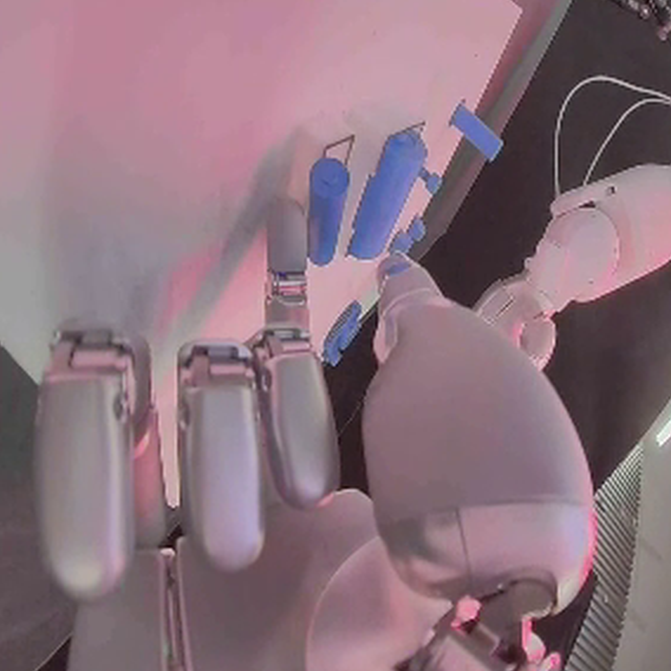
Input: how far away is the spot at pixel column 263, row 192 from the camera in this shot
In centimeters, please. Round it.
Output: About 11 centimeters.
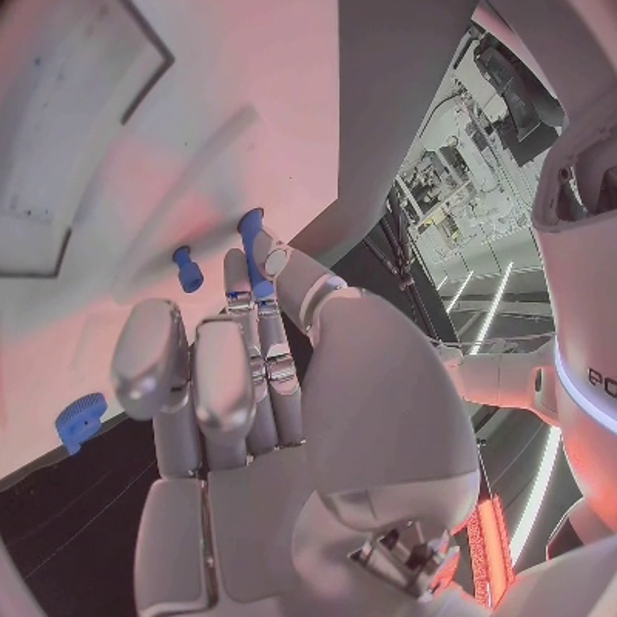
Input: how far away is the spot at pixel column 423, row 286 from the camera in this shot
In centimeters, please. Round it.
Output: About 134 centimeters.
